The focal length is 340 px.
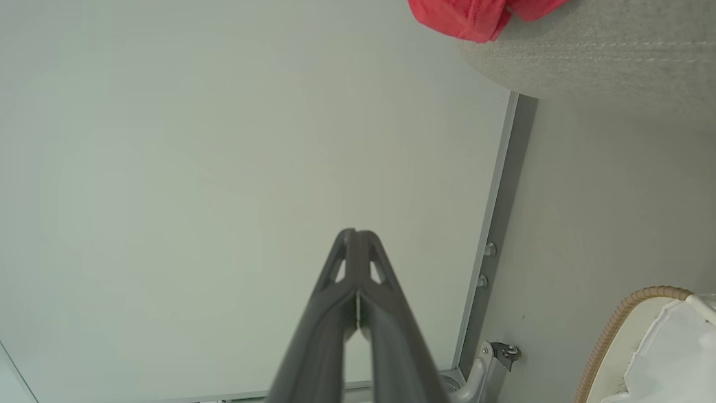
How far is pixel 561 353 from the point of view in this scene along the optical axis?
0.655 m

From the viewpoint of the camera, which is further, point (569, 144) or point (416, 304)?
point (416, 304)

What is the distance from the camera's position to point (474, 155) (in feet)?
2.353

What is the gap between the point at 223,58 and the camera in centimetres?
60.8

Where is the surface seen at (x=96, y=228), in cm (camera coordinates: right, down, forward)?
(-53.9, 5.4, 66.3)

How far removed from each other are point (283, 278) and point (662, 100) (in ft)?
2.360

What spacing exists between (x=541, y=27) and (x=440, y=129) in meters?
0.452

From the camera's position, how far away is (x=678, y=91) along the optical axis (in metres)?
0.169

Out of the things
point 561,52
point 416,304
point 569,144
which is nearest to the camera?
point 561,52

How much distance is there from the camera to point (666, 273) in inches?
18.35

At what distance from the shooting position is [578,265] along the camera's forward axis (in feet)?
2.072

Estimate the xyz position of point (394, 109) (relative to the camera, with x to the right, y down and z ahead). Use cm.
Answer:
(6.9, -17.5, 67.0)

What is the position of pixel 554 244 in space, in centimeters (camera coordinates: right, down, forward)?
(41.2, 9.0, 70.2)

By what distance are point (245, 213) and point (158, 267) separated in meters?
0.236

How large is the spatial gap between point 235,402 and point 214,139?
0.710m

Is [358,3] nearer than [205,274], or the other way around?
[358,3]

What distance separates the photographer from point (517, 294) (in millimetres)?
813

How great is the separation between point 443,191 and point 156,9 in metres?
0.620

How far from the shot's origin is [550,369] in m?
0.682

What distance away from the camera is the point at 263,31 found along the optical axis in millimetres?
602

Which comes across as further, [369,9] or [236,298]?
[236,298]

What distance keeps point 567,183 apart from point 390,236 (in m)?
0.368

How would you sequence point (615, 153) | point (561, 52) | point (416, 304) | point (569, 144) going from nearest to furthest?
1. point (561, 52)
2. point (615, 153)
3. point (569, 144)
4. point (416, 304)
